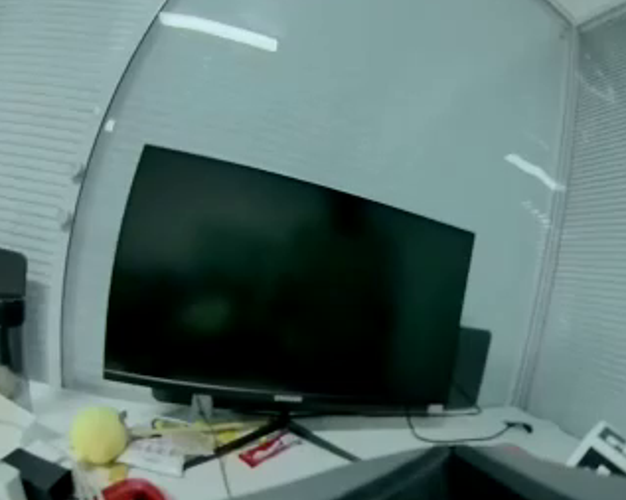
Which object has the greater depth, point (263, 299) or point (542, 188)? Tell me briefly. Of point (263, 299) and point (542, 188), the one farther from the camera is point (542, 188).
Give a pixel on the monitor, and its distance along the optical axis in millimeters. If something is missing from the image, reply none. (287, 285), 535 mm
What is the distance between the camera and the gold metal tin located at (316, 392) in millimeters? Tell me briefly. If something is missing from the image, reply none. none
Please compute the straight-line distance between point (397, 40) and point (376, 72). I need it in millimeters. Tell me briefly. The straight-line distance between point (397, 40) and point (376, 72) is 137 mm.
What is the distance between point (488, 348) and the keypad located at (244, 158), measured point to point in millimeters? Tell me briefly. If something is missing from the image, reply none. none
